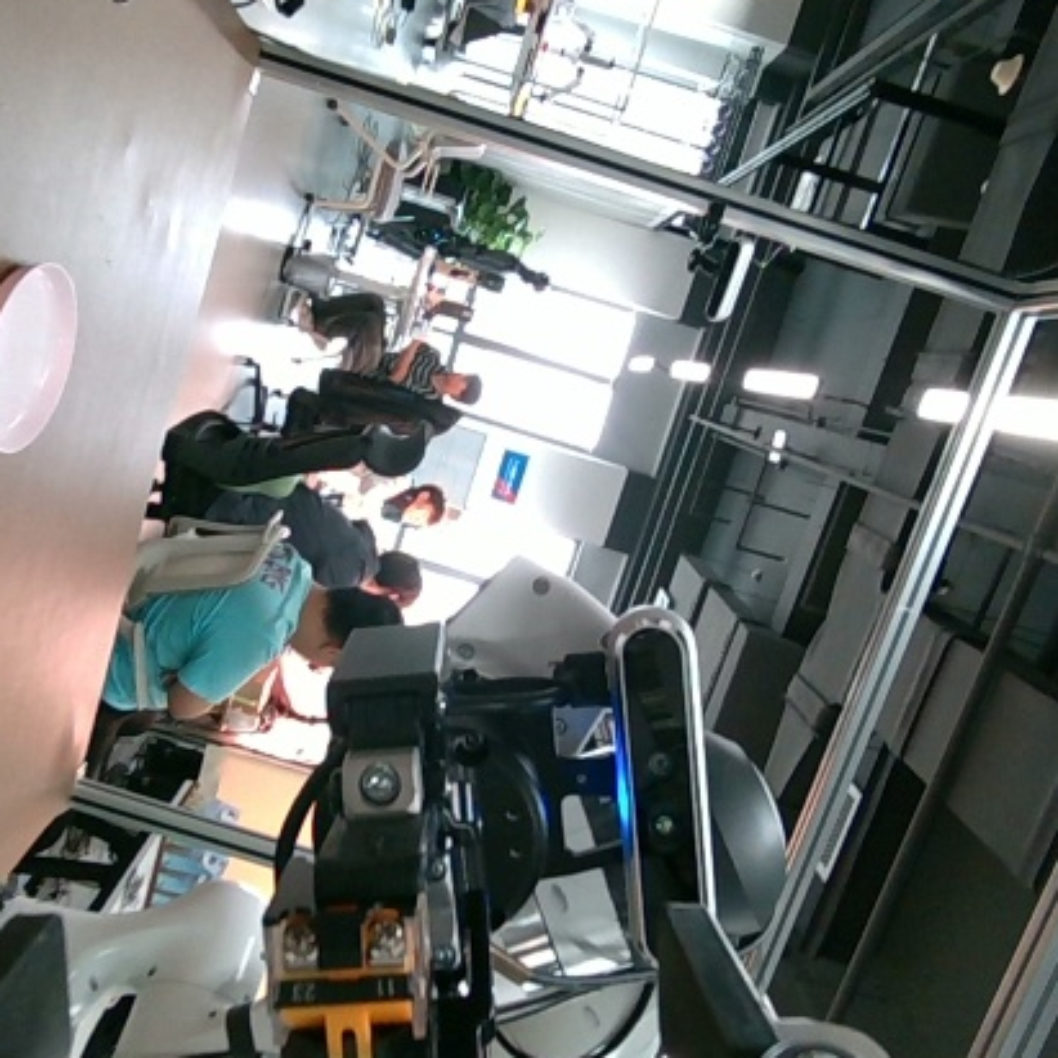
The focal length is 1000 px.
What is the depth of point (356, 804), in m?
0.292
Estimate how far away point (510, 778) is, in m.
0.352
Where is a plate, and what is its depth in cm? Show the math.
Location: (21, 356)
Endpoints: (1, 451), (38, 267)
Size in pixels = sqrt((38 - 1)**2 + (451 - 267)**2) = 188 px
Real size ~ 17.9 cm
Distance from the camera = focal length * real size / size in pixels = 1000 * 17.9 / 188 = 95.2 cm
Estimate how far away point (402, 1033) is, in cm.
26.7
